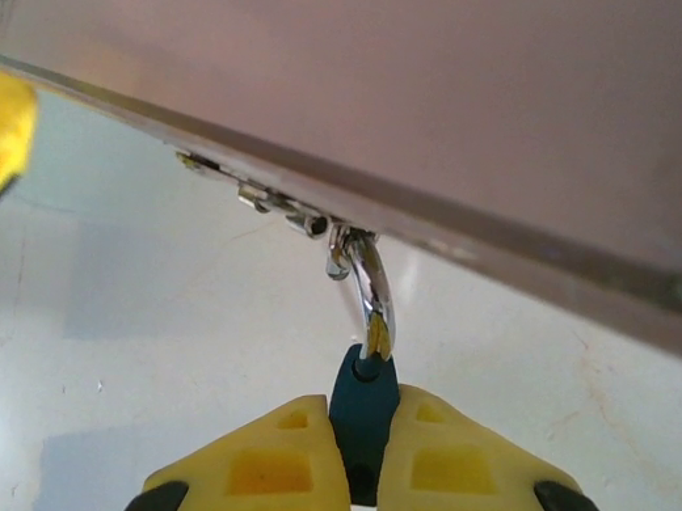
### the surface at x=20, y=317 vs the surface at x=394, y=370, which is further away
The surface at x=20, y=317.

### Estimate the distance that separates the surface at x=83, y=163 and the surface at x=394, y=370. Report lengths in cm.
Around 29 centimeters.

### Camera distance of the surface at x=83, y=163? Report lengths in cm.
Around 31 centimeters.

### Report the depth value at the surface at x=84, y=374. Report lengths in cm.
Around 28 centimeters.

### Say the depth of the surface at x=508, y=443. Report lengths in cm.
Around 8 centimeters.

